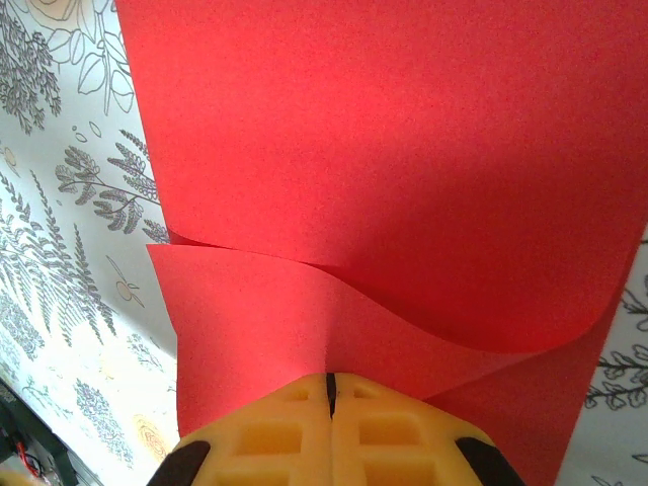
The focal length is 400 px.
- Depth check: which is nearer the camera, the surface at [70, 142] or the surface at [465, 300]?
[a] the surface at [70, 142] [b] the surface at [465, 300]
- b
- Depth check: which is nearer the camera, the surface at [122, 375] or the surface at [336, 188]?
[a] the surface at [336, 188] [b] the surface at [122, 375]
- a
- Depth check: which is nearer the camera, the surface at [223, 306] or the surface at [416, 299]?
[a] the surface at [223, 306] [b] the surface at [416, 299]
- b
- Tell me the distance from the viewpoint to the surface at [383, 440].
[a] 5 centimetres [b] 7 centimetres
- b
